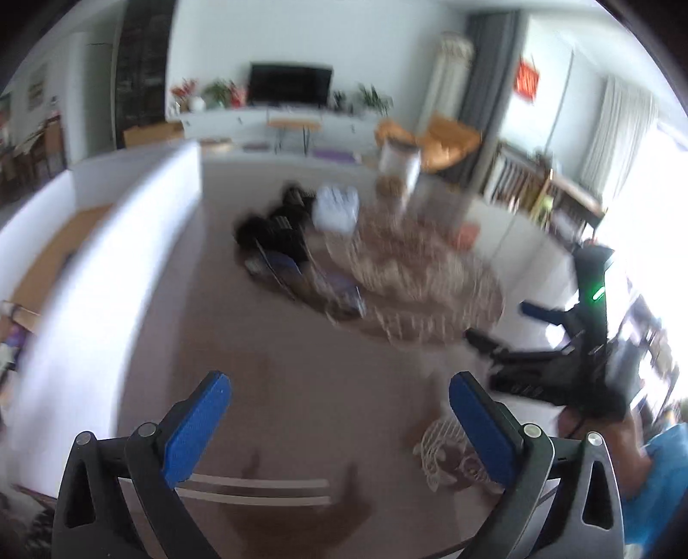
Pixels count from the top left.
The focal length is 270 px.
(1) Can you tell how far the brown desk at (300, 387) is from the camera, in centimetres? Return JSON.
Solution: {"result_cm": 19.8}
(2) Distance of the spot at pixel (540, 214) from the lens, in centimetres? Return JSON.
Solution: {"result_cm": 177.3}
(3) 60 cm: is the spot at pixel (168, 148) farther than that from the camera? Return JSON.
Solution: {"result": false}
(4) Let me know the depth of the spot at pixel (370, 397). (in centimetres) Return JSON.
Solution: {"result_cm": 20.2}
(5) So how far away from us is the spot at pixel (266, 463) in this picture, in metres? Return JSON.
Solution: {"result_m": 0.150}
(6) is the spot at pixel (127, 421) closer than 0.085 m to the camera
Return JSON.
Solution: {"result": false}
